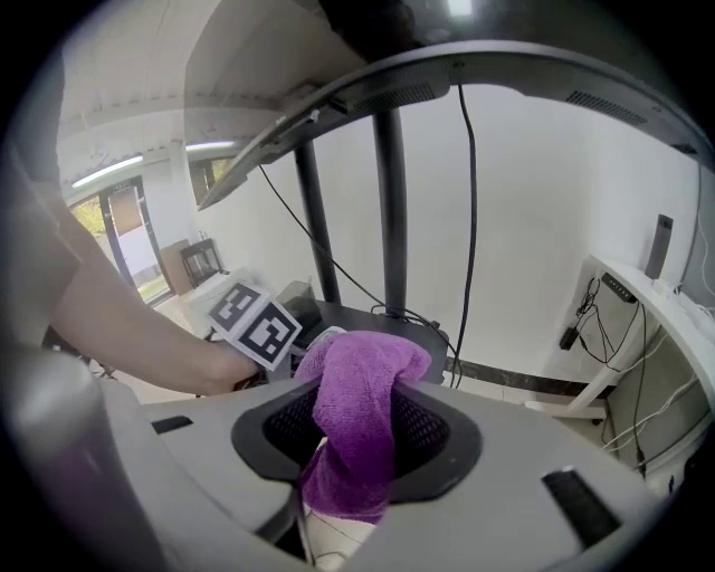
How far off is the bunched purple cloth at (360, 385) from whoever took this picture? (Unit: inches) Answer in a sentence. The bunched purple cloth at (360, 385) has a depth from the camera of 3.1 in.
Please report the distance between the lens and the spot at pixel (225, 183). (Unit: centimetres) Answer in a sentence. The camera is separated from the spot at pixel (225, 183) by 31.1 cm.
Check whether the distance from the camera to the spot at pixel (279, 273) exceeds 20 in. yes
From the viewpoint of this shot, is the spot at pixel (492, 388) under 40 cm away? no
